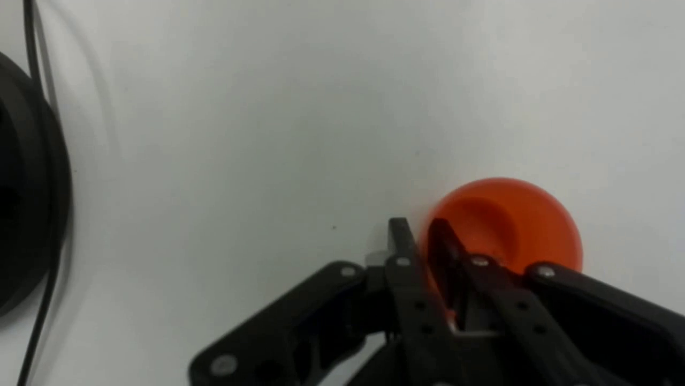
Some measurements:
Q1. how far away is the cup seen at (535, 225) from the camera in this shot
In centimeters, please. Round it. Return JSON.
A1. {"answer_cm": 18}

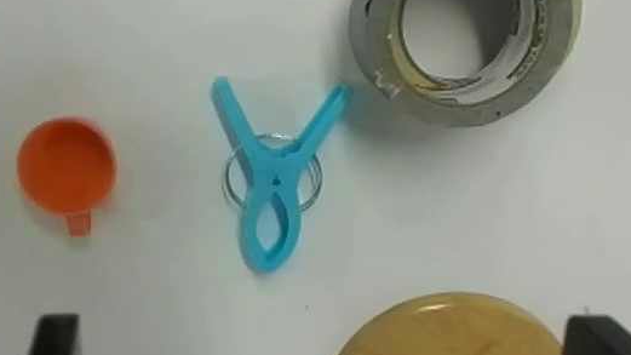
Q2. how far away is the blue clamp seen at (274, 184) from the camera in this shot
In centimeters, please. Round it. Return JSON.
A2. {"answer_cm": 54}

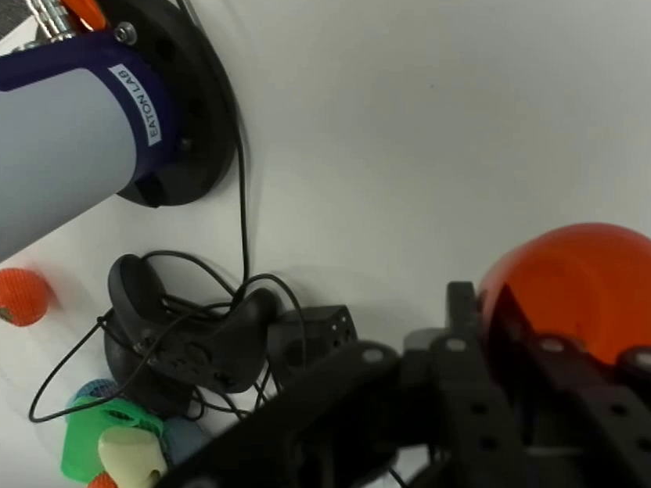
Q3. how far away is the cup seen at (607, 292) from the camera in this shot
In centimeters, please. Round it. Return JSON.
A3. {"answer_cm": 17}

